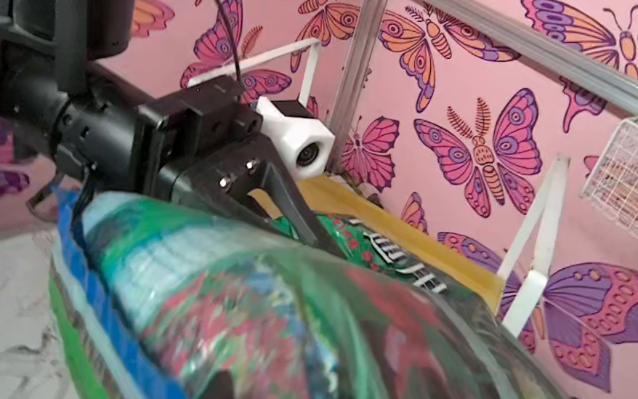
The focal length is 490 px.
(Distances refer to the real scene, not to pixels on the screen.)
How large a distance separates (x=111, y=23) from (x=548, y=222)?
0.995 feet

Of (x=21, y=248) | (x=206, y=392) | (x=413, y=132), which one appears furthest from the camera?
(x=413, y=132)

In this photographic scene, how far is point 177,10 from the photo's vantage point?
69.9cm

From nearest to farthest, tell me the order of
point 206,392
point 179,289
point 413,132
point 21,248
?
point 206,392 < point 179,289 < point 21,248 < point 413,132

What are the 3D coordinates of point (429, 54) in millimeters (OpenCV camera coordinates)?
(190, -236, 817)

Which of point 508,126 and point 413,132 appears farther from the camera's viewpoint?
point 413,132

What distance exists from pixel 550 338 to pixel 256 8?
641 millimetres

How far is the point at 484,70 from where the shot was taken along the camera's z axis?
29.17 inches

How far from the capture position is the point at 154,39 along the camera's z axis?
2.320 ft

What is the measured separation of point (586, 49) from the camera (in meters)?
0.619

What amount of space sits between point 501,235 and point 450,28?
1.044ft

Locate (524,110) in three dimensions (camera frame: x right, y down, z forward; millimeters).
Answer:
(301, -125, 703)

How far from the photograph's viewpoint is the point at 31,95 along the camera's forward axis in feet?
0.796

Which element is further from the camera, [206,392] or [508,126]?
[508,126]

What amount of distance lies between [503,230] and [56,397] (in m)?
0.618

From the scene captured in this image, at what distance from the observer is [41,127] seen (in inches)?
9.75

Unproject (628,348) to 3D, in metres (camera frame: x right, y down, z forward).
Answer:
(0.393, 0.171, 0.649)

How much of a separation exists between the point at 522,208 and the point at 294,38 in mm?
457

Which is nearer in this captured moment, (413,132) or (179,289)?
(179,289)

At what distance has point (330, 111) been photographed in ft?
3.267

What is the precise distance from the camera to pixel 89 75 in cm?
25.5

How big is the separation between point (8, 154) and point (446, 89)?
0.673 meters

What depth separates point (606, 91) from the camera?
0.578 meters
